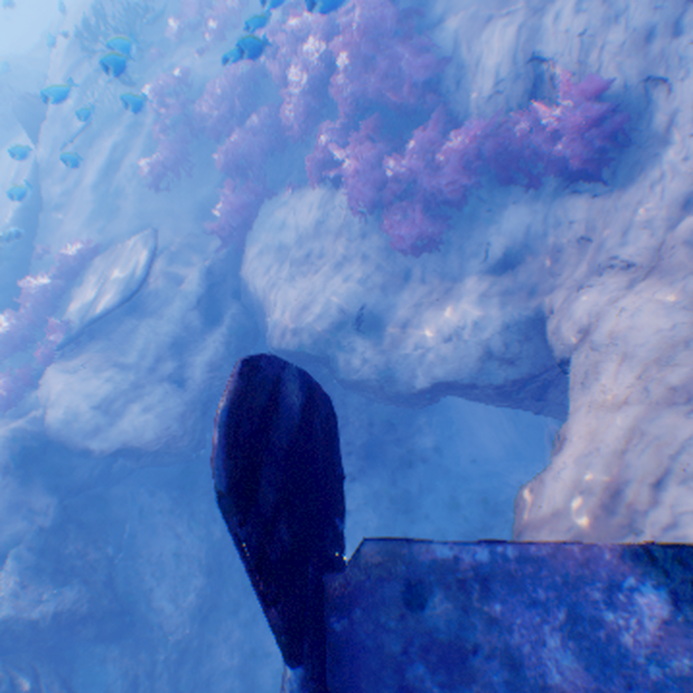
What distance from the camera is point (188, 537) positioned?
12406mm

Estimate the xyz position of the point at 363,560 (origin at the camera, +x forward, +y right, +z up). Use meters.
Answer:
(4.18, 0.10, -1.46)

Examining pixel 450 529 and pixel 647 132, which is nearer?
pixel 647 132

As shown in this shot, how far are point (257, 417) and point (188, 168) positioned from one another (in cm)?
1219

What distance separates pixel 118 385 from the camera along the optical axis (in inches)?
458

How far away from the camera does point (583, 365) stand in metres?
6.65

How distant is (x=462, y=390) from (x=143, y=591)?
7146 millimetres

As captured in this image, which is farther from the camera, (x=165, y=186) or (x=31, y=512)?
(x=165, y=186)

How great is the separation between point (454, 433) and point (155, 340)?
304 inches

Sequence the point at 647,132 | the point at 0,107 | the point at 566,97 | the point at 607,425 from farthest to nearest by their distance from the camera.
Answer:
the point at 0,107 > the point at 566,97 > the point at 647,132 > the point at 607,425

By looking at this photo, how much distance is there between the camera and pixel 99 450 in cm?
1108

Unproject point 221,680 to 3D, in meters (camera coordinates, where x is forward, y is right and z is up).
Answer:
(11.77, -2.50, -6.55)

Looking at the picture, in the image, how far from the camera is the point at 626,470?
522 centimetres

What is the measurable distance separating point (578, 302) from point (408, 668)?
5.19 meters

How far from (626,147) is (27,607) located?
432 inches

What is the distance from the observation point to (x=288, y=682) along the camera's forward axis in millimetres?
3782

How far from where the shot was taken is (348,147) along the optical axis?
1130 centimetres

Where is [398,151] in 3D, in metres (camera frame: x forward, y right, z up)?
(10.97, 0.86, 3.39)

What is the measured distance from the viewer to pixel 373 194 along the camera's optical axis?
1080 centimetres

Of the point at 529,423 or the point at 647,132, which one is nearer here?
the point at 647,132

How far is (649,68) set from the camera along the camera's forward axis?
26.7 ft

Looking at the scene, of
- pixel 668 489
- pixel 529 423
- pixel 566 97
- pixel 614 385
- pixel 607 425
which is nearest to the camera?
pixel 668 489

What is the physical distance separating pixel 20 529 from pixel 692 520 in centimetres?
1040
